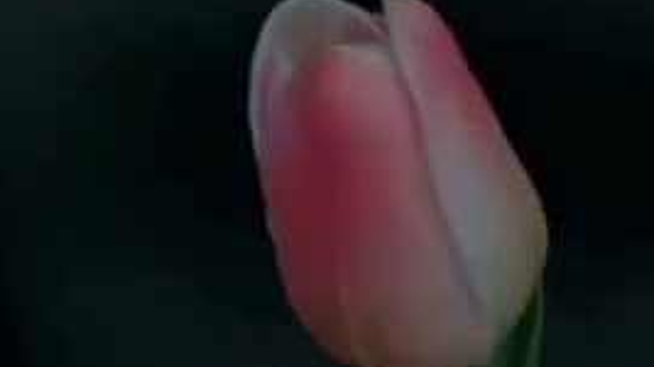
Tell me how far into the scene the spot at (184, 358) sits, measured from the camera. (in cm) 13.6 cm
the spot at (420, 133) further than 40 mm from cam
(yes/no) Yes
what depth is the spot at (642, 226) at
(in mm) 124 mm
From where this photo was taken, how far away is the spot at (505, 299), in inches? 3.8 in
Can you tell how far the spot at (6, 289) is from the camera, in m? 0.135 m
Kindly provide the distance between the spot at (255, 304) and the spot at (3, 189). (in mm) 43 mm
